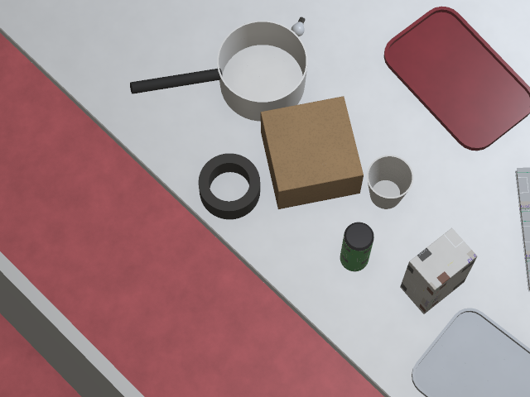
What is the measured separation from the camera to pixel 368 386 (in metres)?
2.94

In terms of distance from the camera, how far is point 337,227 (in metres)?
2.40

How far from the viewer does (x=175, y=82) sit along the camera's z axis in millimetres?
2388

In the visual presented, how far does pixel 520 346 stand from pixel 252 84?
71.0cm

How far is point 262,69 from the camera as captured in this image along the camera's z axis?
8.240ft

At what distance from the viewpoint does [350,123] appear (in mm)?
2372

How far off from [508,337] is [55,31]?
1.05 meters

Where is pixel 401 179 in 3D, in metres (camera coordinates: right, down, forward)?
(0.253, -0.035, 2.402)

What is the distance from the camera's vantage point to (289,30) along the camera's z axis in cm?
243.9

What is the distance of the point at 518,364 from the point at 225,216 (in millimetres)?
596

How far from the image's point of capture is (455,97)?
249.2cm

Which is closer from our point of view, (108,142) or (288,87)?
(288,87)

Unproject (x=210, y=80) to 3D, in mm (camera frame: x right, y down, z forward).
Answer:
(-101, -220, 2411)

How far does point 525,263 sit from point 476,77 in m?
0.38

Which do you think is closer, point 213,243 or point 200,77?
point 200,77

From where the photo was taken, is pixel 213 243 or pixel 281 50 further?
pixel 213 243

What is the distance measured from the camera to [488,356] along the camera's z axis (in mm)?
2318
